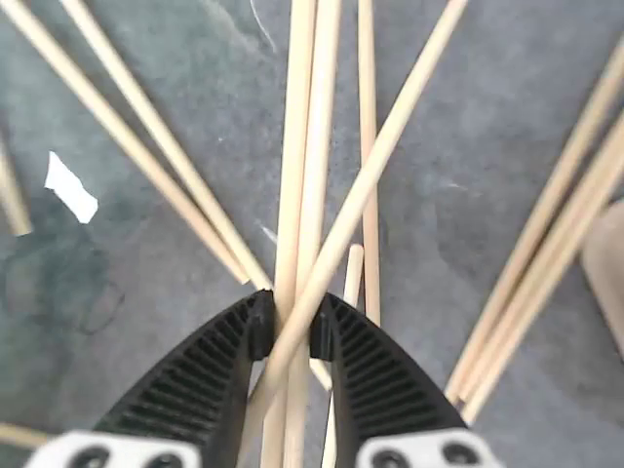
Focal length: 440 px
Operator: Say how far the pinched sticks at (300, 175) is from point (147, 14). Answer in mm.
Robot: 90 mm
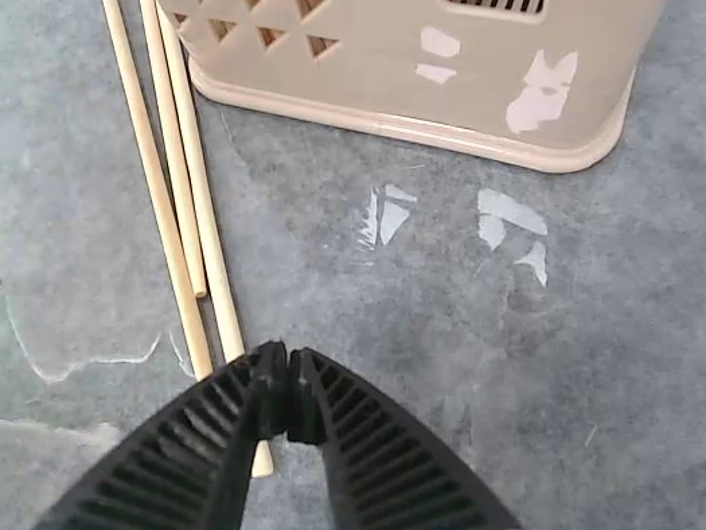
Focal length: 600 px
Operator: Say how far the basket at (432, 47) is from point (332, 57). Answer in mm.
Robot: 32 mm
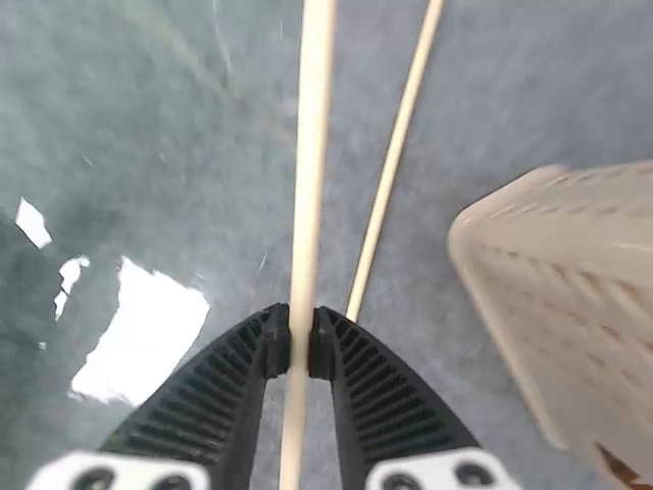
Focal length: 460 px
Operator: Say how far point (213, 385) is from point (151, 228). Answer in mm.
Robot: 150 mm
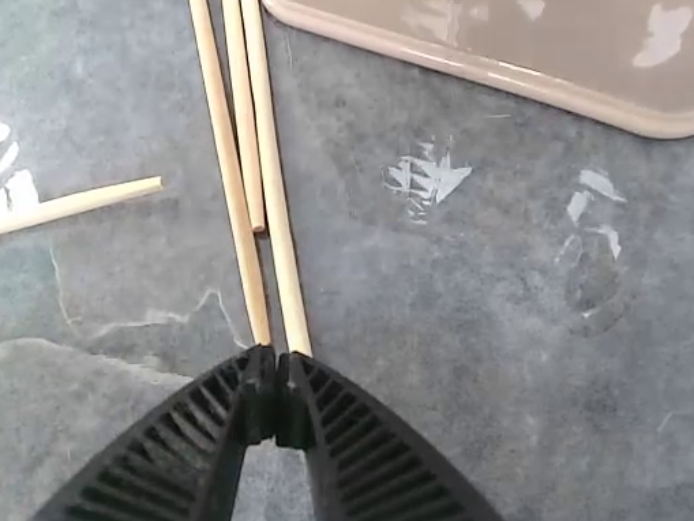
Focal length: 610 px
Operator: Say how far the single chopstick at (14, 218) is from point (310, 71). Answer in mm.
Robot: 104 mm
